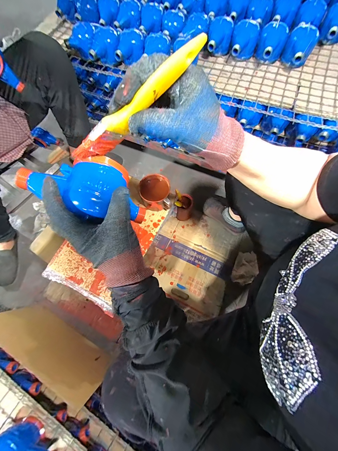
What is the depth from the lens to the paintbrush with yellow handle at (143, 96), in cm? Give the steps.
Edge pixels: (77, 161), (206, 33)
Physical span parallel to the image plane ≈ 18.8 cm
Span in the image = √((206 - 77)² + (161 - 33)²) = 182 px
Focal length ≈ 190 px
Distance from the camera = focal length × physical span / span in the image = 190 × 18.8 / 182 = 19.6 cm
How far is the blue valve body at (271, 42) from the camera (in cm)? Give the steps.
Edge pixels: (280, 21), (264, 63)
Physical span parallel to the image plane ≈ 14.7 cm
Span in the image = √((280 - 264)² + (63 - 21)²) = 45 px
Distance from the camera = focal length × physical span / span in the image = 190 × 14.7 / 45 = 62.1 cm
